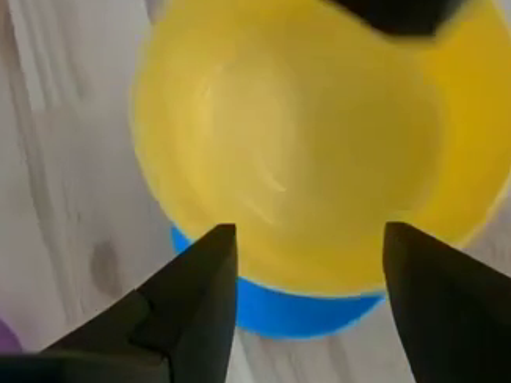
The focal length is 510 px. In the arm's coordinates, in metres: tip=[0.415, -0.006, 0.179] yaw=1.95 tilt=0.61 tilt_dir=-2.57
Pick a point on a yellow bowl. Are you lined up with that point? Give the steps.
Yellow bowl: pixel (320, 129)
Going straight down, the gripper lands at: (327, 255)
Offset right in the image ≈ -0.001 m
Offset up in the image ≈ 0.046 m
Image right, in the arm's axes = (cos(yaw), sin(yaw)) = (cos(1.95), sin(1.95)) = (-0.370, 0.929)
Image up, in the arm's axes = (-sin(yaw), cos(yaw)) = (-0.929, -0.370)
Move = offset right × image right + offset up × image up = -0.001 × (-0.370, 0.929) + 0.046 × (-0.929, -0.370) = (-0.042, -0.018) m
Goal = tip + move = (0.415, -0.006) + (-0.042, -0.018) = (0.373, -0.024) m
Distance to move = √((-0.042)² + (-0.018)²) = 0.046 m
Lined up (within 0.02 m)? 0.046 ≥ 0.02, so no
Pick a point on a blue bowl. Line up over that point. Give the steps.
Blue bowl: pixel (279, 316)
Going straight down, the gripper lands at: (327, 255)
Offset right in the image ≈ -0.027 m
Offset up in the image ≈ -0.026 m
Image right, in the arm's axes = (cos(yaw), sin(yaw)) = (cos(1.95), sin(1.95)) = (-0.370, 0.929)
Image up, in the arm's axes = (-sin(yaw), cos(yaw)) = (-0.929, -0.370)
Move = offset right × image right + offset up × image up = -0.027 × (-0.370, 0.929) + (-0.026) × (-0.929, -0.370) = (0.034, -0.015) m
Goal = tip + move = (0.415, -0.006) + (0.034, -0.015) = (0.449, -0.021) m
Distance to move = √(0.034² + (-0.015)²) = 0.037 m
Already lined up (within 0.02 m)? 0.037 ≥ 0.02, so no
